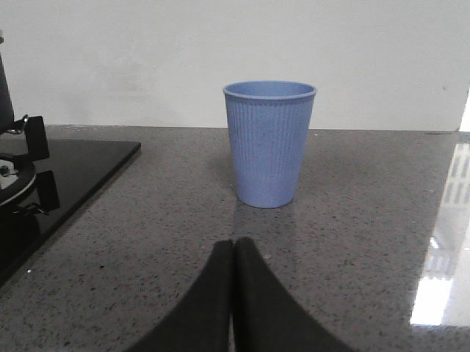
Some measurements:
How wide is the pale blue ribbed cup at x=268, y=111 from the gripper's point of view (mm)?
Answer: 65 millimetres
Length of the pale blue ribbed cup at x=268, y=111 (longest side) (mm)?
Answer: 123 millimetres
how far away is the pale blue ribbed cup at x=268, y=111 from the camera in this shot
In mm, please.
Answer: 281 millimetres
